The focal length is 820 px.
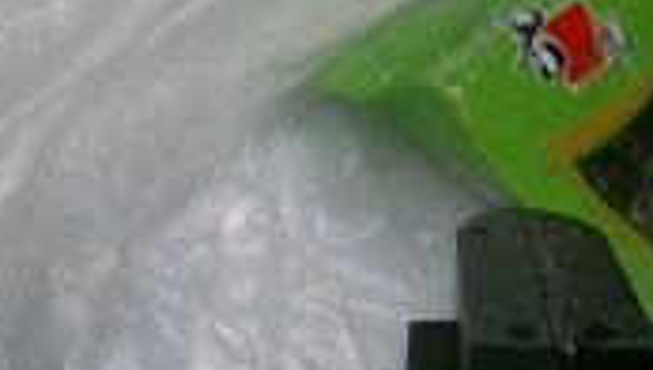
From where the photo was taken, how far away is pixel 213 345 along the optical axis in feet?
0.397

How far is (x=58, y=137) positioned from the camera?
129mm

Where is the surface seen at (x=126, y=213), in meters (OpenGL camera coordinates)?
(-0.029, -0.005, -0.126)

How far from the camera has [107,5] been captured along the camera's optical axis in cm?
13.8

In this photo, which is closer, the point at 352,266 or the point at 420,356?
the point at 420,356

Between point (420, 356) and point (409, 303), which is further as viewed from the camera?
point (409, 303)

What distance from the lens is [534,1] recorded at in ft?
0.416

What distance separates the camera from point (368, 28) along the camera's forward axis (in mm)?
142

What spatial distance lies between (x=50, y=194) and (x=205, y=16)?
3.8cm

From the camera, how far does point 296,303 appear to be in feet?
0.410

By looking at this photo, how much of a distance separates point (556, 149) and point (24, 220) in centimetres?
7.7

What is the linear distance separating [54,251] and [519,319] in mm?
71

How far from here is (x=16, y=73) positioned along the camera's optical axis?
0.131 m

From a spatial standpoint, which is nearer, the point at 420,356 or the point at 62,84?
the point at 420,356

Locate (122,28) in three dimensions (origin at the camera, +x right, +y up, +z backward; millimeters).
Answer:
(-31, 24, -137)

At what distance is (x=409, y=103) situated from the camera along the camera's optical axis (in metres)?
0.121

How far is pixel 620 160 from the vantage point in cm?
12.3

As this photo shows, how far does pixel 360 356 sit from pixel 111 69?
5.9cm

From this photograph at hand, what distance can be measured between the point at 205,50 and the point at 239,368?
5.2cm

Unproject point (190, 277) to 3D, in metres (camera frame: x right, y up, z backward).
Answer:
(-0.020, -0.014, -0.124)

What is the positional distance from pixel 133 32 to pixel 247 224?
36mm
